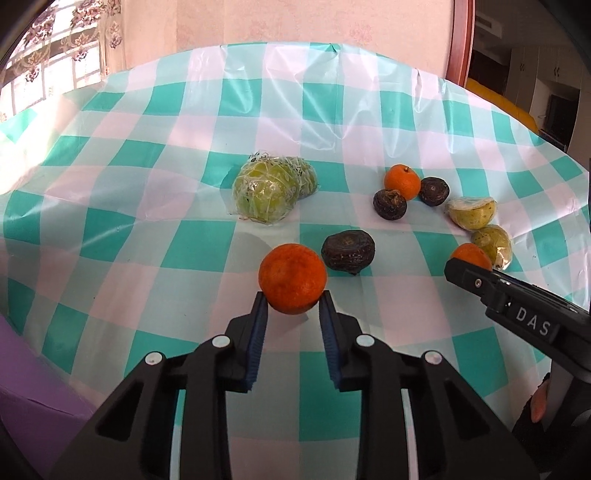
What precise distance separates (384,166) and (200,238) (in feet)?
0.791

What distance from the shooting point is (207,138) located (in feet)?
0.830

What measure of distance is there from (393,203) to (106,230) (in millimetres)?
289

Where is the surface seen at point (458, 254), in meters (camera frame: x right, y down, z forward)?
(0.126, 0.009, 0.142)

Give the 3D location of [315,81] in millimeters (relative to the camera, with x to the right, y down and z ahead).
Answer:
(27, -209, 242)

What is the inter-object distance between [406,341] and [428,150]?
0.266 metres

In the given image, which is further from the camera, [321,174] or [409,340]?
[321,174]

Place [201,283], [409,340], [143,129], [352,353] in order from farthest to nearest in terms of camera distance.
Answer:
[143,129], [201,283], [409,340], [352,353]

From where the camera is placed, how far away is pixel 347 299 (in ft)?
0.501

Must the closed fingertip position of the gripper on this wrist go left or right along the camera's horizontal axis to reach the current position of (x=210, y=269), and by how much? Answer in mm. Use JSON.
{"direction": "left", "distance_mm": 64}

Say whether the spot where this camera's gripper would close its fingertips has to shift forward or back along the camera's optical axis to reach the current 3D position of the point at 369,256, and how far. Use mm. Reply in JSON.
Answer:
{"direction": "forward", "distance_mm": 24}

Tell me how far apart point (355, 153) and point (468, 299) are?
0.221 meters

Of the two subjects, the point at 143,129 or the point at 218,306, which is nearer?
the point at 218,306

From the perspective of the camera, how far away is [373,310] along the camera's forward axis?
147 millimetres

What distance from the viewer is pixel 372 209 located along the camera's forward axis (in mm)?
227

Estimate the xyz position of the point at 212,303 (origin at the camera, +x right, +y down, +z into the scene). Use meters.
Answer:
(-0.057, 0.042, 0.145)

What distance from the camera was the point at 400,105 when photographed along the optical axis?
254mm

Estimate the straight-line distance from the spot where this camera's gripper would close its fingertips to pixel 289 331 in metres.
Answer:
0.022

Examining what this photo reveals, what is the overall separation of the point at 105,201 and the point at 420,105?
41.2cm

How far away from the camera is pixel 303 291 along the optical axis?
112 mm

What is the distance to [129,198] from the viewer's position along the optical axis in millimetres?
182

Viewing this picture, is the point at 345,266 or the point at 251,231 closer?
the point at 345,266

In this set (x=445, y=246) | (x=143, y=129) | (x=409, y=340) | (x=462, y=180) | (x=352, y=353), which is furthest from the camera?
(x=462, y=180)

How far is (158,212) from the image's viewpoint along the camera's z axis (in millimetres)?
203

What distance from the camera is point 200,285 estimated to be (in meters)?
0.154

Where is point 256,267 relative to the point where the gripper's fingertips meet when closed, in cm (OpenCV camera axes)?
(-2.8, -1.6, 3.8)

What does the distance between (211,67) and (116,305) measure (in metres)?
0.306
